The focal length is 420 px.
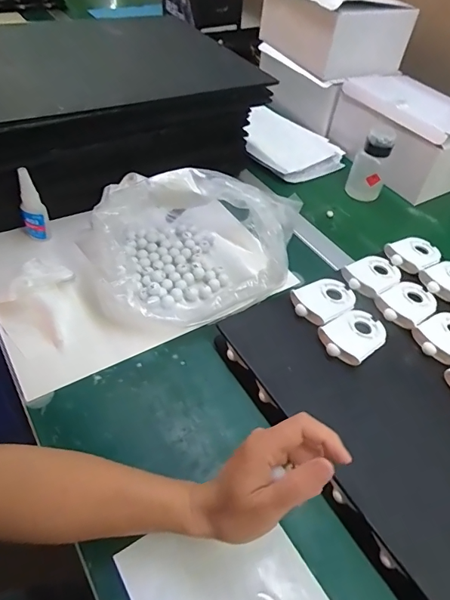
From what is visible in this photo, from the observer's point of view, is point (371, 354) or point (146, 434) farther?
point (371, 354)

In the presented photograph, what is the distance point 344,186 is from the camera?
0.818m

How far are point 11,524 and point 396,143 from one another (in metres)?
0.736

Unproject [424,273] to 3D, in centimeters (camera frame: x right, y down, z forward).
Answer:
(27.3, -3.6, 57.6)

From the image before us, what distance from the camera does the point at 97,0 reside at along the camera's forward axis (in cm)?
182.4

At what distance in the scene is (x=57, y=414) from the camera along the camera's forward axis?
1.408 feet

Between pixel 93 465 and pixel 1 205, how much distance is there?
14.90 inches

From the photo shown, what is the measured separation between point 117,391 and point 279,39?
84.4 centimetres

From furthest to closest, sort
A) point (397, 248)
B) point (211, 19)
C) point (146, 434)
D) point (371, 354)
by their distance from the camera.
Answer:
1. point (211, 19)
2. point (397, 248)
3. point (371, 354)
4. point (146, 434)

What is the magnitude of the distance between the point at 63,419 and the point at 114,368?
75mm

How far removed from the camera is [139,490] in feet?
1.102

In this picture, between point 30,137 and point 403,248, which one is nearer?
point 30,137

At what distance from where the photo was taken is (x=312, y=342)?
0.494 meters

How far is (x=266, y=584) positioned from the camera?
359mm

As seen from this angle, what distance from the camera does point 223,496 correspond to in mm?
313

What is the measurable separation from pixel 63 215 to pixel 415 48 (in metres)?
1.779

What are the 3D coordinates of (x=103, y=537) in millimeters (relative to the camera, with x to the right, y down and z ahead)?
(-100, 194, 344)

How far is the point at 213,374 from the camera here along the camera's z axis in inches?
19.48

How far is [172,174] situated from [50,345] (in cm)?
24.5

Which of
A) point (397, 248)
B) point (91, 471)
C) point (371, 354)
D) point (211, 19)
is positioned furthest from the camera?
point (211, 19)

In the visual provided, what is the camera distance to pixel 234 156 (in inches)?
31.01

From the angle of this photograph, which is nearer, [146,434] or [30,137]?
[146,434]

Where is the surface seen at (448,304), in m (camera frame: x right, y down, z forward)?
(0.295, 0.005, 0.556)
